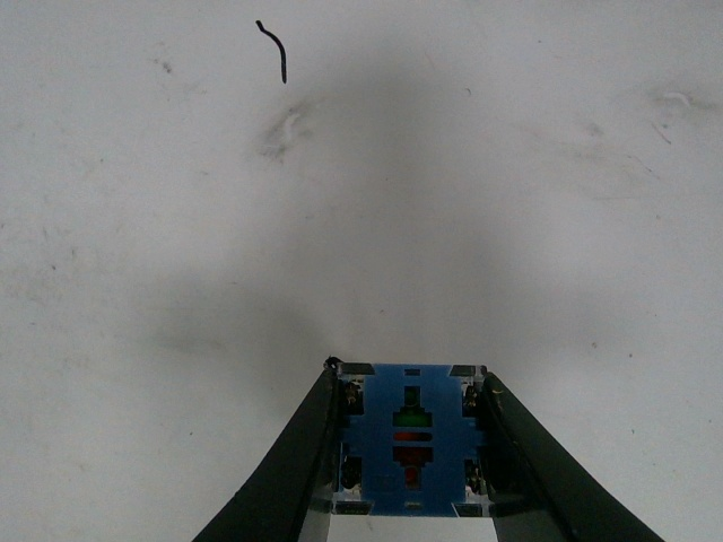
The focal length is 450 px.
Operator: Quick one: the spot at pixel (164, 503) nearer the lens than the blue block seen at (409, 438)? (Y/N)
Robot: N
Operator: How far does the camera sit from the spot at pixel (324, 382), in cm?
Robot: ~8.8 cm
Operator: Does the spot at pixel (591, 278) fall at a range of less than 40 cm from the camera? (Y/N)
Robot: Y
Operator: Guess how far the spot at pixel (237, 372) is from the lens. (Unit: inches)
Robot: ~6.6 in
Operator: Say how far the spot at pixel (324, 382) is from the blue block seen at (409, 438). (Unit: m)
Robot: ~0.021 m
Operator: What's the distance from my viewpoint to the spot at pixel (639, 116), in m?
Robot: ~0.196 m
